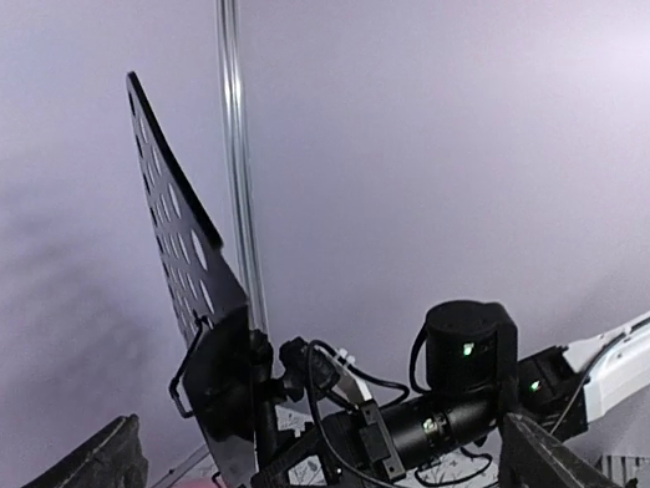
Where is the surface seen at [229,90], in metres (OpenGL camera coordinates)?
(-0.182, 0.293, -0.760)

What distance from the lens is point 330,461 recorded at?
294mm

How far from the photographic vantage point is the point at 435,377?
1.040ft

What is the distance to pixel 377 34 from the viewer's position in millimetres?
620

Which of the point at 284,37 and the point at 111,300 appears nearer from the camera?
the point at 111,300

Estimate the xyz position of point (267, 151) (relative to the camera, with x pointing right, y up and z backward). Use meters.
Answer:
(-0.108, 0.173, -0.777)

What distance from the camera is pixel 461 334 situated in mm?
294

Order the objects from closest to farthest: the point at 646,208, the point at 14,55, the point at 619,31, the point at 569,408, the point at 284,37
the point at 569,408 < the point at 14,55 < the point at 619,31 < the point at 646,208 < the point at 284,37

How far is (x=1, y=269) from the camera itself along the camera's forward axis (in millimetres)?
426

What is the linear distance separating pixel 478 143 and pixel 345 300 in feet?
1.22

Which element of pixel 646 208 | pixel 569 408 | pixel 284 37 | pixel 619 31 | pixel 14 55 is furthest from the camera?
pixel 284 37

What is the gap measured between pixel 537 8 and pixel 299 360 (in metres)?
0.57

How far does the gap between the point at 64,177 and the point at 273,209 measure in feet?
1.32

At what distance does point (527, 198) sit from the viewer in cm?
58.5

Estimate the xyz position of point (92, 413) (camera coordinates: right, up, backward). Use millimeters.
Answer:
(-356, -264, -552)

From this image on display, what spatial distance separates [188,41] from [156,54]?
0.08m

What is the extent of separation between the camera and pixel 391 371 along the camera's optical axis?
0.78 m

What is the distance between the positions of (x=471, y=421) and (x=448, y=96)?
47.4cm

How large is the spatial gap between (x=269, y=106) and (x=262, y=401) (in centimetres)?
57.4

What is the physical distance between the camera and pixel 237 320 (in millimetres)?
179

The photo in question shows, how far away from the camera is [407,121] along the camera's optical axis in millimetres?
641

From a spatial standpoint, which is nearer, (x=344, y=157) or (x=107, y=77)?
(x=107, y=77)
